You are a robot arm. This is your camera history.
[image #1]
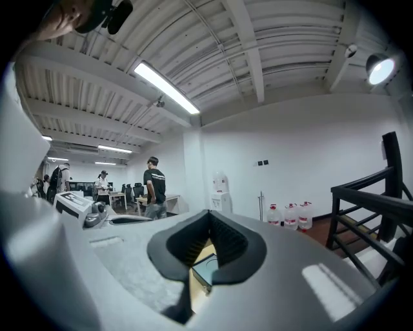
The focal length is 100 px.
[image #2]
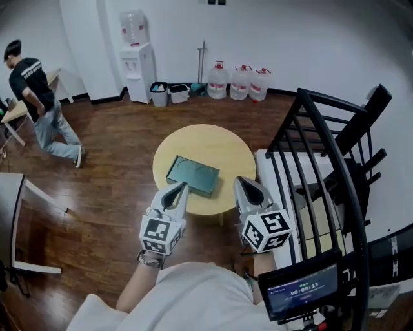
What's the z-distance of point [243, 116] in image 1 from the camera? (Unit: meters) About 1.99m from the camera.
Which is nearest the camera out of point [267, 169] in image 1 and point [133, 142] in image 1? Point [267, 169] in image 1 is nearer the lens.
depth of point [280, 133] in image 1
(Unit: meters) I'd estimate 1.63m.
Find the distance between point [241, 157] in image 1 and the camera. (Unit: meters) Around 2.01m.
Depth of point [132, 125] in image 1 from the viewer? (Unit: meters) Roughly 1.86m.
